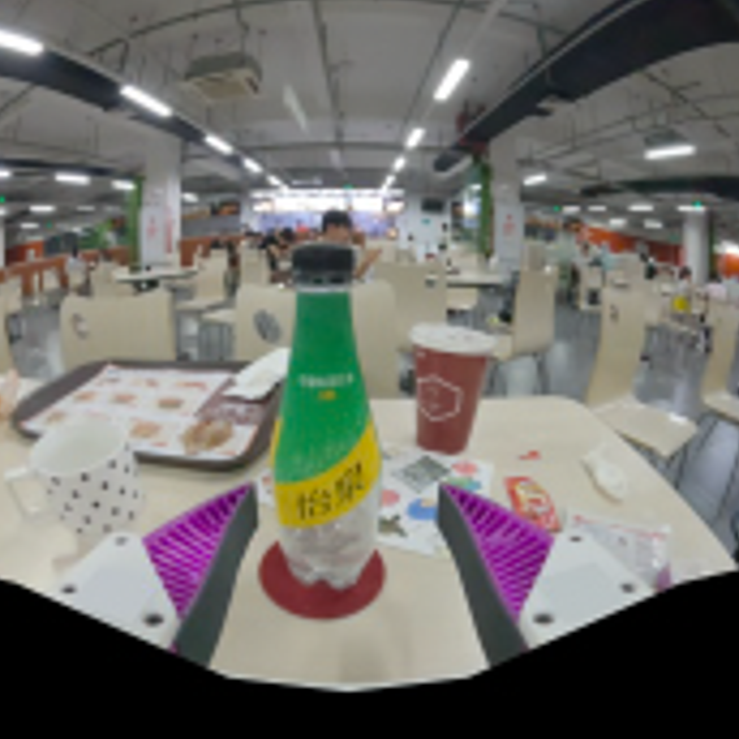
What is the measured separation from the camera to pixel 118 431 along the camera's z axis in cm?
26.3

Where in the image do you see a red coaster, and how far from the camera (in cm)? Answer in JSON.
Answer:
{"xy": [324, 582], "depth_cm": 21.1}

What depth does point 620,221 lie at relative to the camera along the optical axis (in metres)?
5.89

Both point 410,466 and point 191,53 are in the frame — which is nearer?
point 410,466

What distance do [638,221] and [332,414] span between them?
8.41 metres

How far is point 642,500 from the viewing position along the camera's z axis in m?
0.29

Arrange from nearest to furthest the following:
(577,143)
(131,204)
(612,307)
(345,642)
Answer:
(345,642)
(612,307)
(577,143)
(131,204)

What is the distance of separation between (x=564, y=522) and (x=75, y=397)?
2.204 ft

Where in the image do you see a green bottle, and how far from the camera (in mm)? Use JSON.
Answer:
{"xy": [324, 423], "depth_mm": 144}

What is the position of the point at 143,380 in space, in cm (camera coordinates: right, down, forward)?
(-37.6, 2.2, 54.8)

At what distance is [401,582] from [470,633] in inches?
2.61

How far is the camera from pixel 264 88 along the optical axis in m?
4.16

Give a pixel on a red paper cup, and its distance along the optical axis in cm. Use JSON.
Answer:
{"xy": [453, 384], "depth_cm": 37.1}

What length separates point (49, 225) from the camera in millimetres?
4907

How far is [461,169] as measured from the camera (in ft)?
22.64

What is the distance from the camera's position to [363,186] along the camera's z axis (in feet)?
23.50

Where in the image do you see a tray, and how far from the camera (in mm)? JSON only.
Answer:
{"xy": [178, 423], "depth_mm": 426}

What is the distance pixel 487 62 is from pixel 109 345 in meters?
5.10

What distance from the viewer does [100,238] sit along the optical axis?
5753 mm

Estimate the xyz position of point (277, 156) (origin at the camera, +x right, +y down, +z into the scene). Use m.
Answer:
(-1.824, -4.268, 6.521)

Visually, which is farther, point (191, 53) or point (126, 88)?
point (191, 53)

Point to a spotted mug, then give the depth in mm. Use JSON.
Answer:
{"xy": [92, 500], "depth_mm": 203}
